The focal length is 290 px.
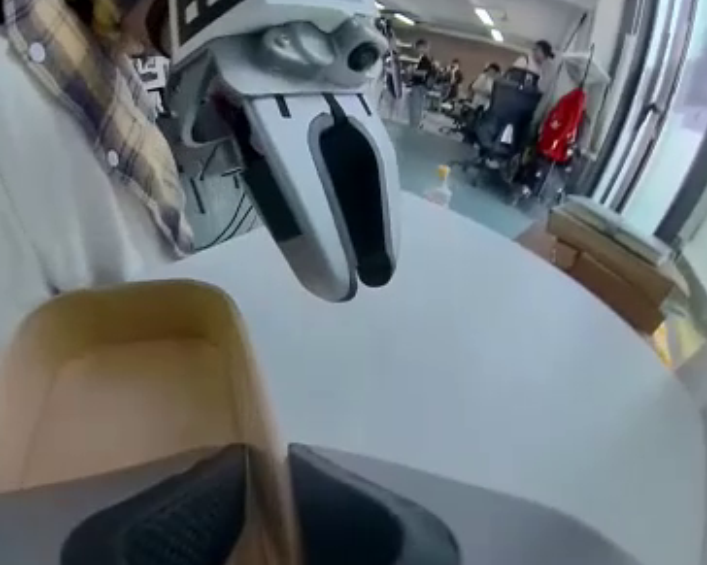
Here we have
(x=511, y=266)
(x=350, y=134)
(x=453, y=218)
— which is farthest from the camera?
(x=453, y=218)

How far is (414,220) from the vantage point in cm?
42.6

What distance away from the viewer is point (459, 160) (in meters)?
3.326

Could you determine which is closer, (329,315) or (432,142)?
(329,315)

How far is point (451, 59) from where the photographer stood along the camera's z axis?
3.847 metres

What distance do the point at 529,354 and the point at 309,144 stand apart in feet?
0.947

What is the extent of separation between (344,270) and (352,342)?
0.127 m

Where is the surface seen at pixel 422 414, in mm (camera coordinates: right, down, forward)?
(56, 98, 216)

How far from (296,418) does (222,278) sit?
154 mm

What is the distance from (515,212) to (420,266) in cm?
275.5

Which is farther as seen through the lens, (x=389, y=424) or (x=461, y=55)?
(x=461, y=55)

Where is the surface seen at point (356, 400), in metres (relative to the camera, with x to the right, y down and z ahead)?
(0.005, 0.088, 0.212)

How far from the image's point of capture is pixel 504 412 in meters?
0.234

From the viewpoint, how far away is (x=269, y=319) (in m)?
0.245

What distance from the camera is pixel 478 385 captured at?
0.816 ft

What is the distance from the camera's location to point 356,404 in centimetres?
20.9

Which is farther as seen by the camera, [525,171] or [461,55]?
[461,55]

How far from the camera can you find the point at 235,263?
0.285 m

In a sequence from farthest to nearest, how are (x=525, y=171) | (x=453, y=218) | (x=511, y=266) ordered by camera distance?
(x=525, y=171)
(x=453, y=218)
(x=511, y=266)

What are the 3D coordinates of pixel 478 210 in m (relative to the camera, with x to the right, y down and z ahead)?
(1.071, -0.599, 2.502)

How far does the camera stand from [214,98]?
0.370 feet

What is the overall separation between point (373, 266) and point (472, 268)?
24.1 centimetres

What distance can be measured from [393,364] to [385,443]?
0.222 feet
